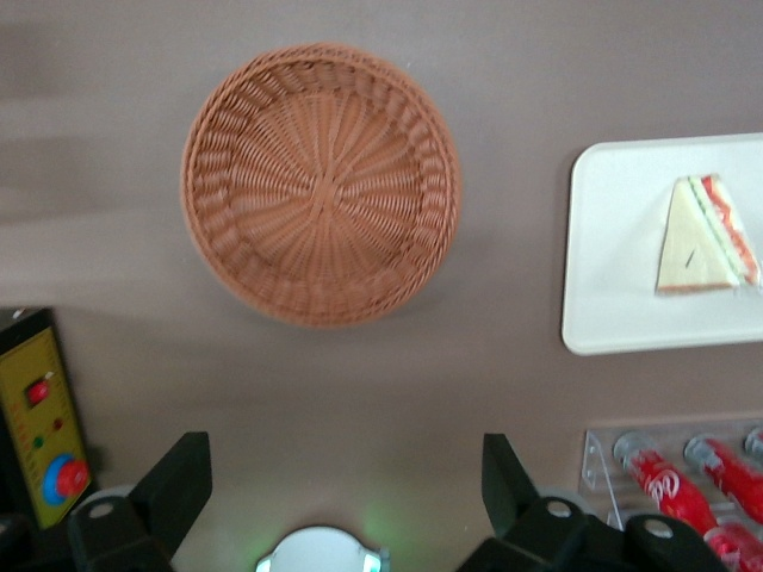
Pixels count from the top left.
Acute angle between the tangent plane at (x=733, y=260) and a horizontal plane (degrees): 38 deg
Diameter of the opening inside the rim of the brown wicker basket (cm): 27.3 centimetres
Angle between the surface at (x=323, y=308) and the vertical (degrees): 35 deg
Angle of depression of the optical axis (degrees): 73 deg
